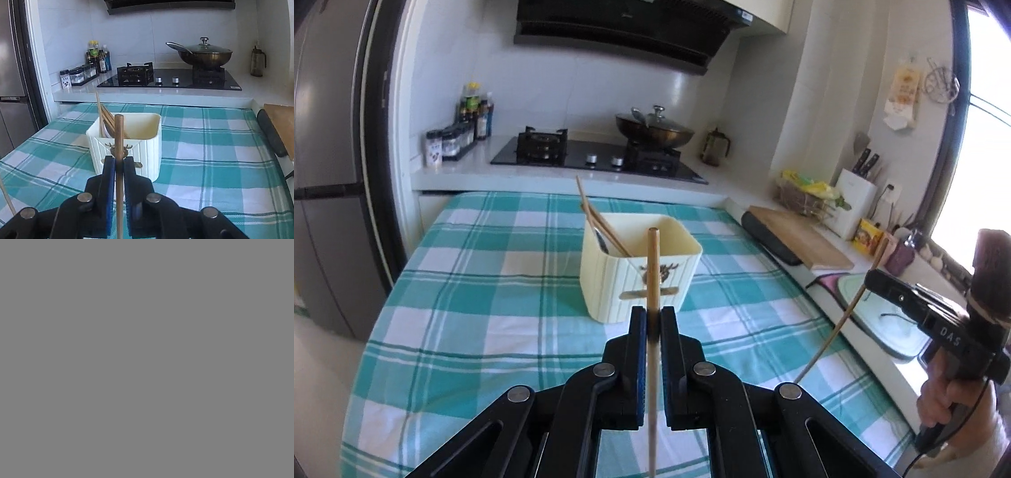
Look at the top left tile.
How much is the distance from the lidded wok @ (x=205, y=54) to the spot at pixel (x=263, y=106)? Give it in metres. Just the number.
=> 0.384
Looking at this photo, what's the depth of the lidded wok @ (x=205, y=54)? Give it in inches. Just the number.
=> 33.2
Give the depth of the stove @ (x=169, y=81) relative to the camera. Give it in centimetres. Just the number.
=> 95.8
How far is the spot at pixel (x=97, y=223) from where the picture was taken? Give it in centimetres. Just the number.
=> 6.9
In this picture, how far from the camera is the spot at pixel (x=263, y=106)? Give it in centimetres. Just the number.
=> 62.2
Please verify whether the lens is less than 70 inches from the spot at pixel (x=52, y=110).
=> yes
